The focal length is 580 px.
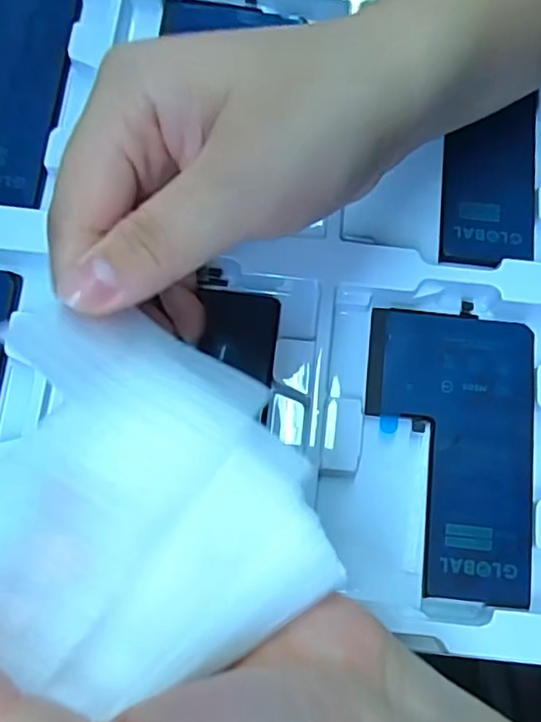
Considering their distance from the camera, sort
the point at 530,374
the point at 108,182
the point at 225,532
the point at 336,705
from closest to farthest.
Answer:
the point at 336,705 < the point at 225,532 < the point at 108,182 < the point at 530,374

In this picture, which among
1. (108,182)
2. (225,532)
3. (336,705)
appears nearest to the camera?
(336,705)

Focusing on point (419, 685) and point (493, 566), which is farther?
point (493, 566)

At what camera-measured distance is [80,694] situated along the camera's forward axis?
0.12 m

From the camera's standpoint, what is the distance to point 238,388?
0.17 m

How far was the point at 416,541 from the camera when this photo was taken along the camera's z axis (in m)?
0.21

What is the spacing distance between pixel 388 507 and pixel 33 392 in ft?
0.43

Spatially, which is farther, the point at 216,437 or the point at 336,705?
the point at 216,437

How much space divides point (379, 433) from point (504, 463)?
4.8 centimetres

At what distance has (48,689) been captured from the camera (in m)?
0.12

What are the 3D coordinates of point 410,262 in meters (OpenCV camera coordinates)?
(0.056, -0.038, 0.232)

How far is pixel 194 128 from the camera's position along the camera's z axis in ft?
0.54

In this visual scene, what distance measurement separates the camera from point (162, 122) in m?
0.17

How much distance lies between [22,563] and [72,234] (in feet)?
0.29

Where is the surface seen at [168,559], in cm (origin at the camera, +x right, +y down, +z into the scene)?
(-2.4, 4.7, 13.3)

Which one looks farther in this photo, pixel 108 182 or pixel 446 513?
pixel 446 513

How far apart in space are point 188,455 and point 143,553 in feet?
0.09

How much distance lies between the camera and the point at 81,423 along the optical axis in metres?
0.15

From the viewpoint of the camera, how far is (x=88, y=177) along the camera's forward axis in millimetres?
164

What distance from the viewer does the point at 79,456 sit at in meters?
0.14

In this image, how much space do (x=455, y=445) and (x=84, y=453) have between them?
13.4 cm

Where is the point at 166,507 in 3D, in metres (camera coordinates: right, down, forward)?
(-0.025, 0.036, 0.139)

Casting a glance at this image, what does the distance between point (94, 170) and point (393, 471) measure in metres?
0.14
